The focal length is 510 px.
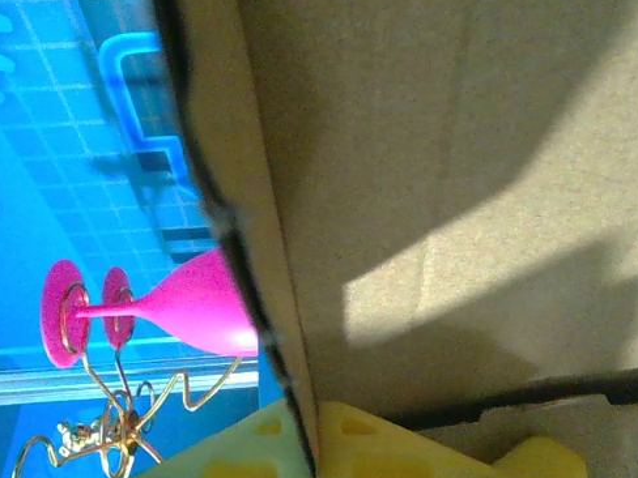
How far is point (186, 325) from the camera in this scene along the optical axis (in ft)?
1.12

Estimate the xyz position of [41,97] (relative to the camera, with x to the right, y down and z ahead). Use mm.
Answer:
(-238, -121, 431)

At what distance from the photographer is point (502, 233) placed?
0.09m

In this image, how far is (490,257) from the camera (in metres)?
0.09

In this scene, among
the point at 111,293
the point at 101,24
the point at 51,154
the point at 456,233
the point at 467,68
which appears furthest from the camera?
the point at 51,154

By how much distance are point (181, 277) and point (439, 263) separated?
28.3 centimetres

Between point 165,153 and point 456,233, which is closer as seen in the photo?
point 456,233

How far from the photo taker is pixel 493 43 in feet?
0.21

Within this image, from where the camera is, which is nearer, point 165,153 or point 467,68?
point 467,68

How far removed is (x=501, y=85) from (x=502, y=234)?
30mm

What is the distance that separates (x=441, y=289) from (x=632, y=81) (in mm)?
45

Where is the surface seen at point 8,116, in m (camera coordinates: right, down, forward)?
(-0.274, -0.108, 0.444)

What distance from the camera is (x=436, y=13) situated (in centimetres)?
6.1

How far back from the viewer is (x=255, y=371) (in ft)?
2.62

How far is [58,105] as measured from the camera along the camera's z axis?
43.9 cm

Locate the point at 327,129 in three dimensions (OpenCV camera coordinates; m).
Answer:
(0.001, -0.015, 0.070)

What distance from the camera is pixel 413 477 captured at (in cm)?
7.0

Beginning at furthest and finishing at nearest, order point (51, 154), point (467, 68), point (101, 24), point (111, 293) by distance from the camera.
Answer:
1. point (51, 154)
2. point (111, 293)
3. point (101, 24)
4. point (467, 68)

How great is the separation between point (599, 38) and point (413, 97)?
25 mm

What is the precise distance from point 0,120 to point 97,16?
0.482 ft

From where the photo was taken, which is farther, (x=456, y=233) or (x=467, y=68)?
(x=456, y=233)

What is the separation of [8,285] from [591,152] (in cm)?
70.5

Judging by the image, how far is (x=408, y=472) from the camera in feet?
0.23
